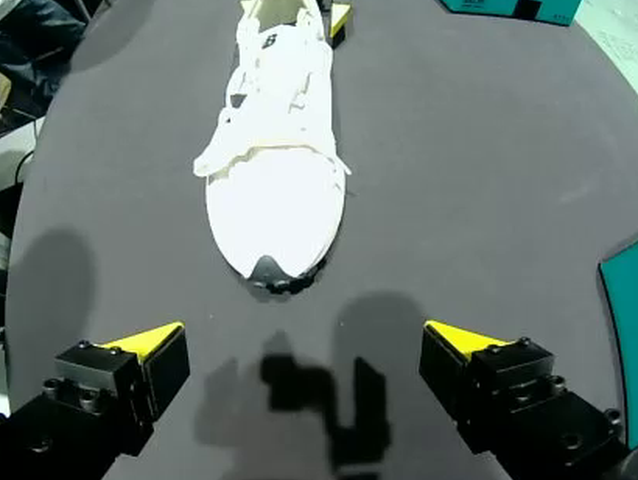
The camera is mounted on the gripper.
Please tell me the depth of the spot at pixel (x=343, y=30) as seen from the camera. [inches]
14.1 inches

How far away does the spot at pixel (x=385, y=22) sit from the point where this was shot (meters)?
0.366 meters

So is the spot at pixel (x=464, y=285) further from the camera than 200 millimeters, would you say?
yep

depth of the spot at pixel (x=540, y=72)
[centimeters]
33.7 centimeters

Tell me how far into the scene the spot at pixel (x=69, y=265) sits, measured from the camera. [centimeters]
25.1 centimeters

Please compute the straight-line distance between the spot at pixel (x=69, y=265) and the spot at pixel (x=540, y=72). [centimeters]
61.2 centimeters

